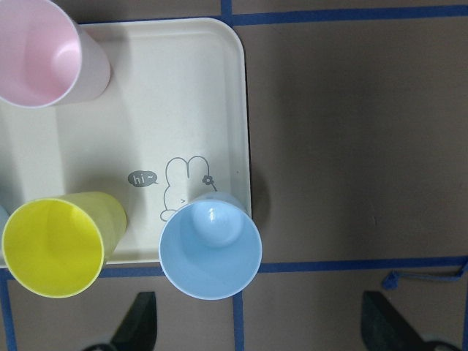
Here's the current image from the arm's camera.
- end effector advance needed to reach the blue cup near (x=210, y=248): 0.166 m
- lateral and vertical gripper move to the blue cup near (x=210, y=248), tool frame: left by 0.038 m; down by 0.032 m
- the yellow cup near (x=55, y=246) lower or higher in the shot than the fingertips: higher
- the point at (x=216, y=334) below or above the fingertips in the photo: below
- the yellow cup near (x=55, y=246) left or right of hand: left
